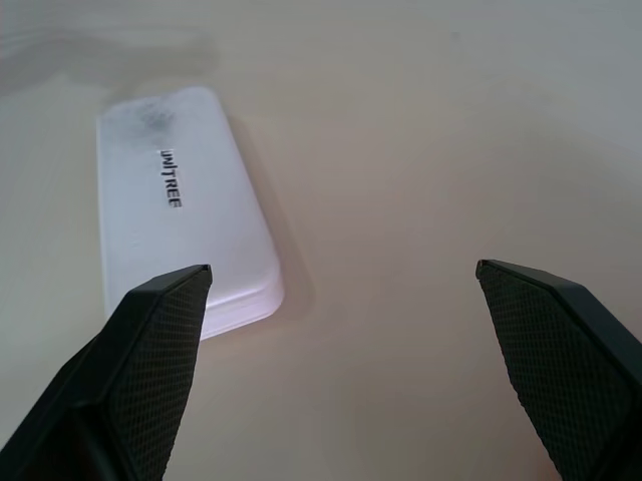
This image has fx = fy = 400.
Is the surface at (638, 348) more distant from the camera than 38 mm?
yes
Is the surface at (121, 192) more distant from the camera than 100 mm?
yes
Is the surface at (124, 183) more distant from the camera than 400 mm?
no
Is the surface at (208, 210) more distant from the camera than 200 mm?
no
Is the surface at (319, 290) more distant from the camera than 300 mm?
no
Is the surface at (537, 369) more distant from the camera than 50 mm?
yes
